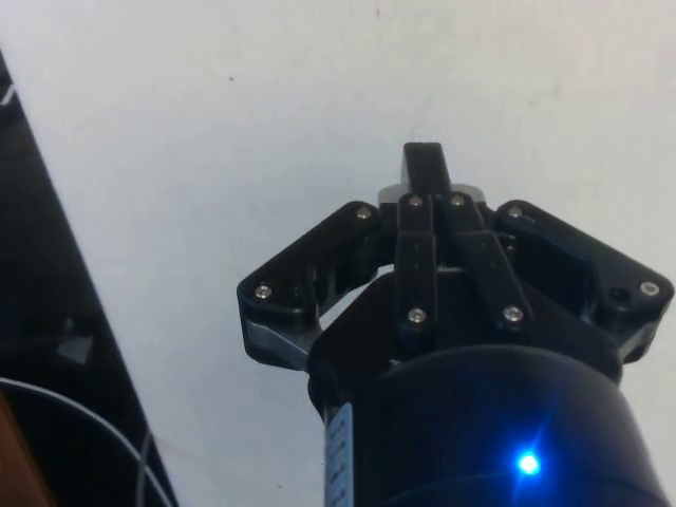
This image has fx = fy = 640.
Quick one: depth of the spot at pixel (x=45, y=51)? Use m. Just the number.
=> 0.488
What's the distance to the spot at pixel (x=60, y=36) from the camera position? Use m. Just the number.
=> 0.481
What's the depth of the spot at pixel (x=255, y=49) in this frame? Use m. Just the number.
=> 0.458
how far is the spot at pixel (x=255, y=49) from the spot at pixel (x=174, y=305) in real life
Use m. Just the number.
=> 0.242
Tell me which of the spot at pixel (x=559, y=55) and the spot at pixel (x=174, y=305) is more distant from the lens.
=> spot at pixel (x=174, y=305)
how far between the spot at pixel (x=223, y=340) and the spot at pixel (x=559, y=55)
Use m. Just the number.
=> 0.363
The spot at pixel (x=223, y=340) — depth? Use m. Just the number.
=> 0.587
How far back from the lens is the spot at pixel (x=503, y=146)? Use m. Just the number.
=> 0.455
